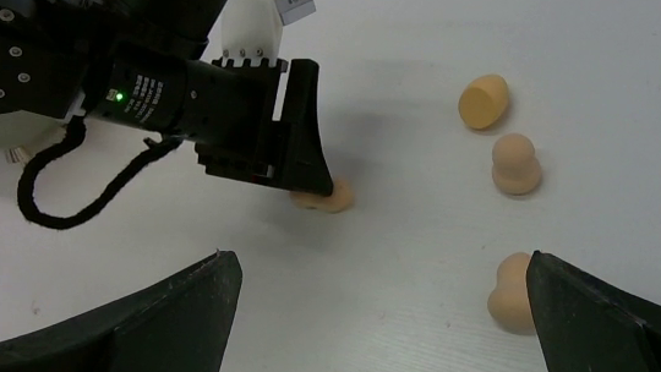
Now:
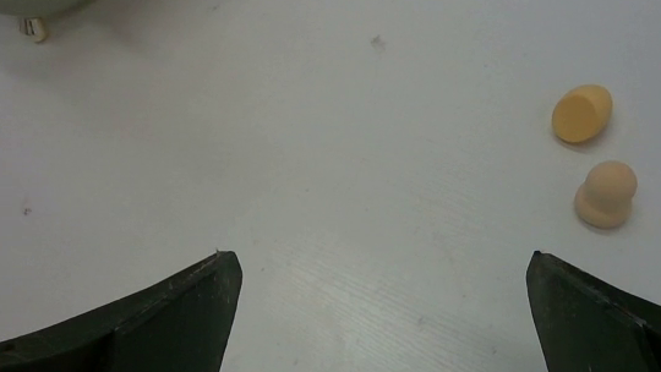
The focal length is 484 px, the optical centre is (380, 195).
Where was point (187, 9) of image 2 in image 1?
hidden
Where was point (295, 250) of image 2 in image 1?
[265, 283]
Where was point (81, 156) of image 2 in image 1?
[74, 251]
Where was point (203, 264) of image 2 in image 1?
on the gripper
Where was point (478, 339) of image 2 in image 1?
[432, 318]
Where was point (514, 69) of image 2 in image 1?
[424, 80]
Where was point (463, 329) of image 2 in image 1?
[418, 313]
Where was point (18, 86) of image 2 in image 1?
[13, 207]
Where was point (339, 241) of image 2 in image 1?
[301, 266]
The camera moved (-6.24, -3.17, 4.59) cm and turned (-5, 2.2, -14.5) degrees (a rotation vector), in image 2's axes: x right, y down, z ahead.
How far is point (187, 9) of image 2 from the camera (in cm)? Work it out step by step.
In image 1: hidden, so can't triangulate
Depth by eye ~ 52.4 cm
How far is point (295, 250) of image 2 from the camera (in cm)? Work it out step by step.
In image 1: (265, 283)
Lens distortion: small
With the camera's turn undone = (265, 283) rotated by (5, -2.2, 14.5) degrees = (233, 207)
Disparity in x = 233 - 295 = -62 px
Pixels from centre = 233 - 380 = -147 px
Depth = (focal length * move right - pixels from centre * move ahead) / disparity = (484 * (-6.24) - (-147) * 4.59) / (-62) = (-3020.16 - (-674.73)) / (-62) = -2345.43 / (-62) = 37.8 cm
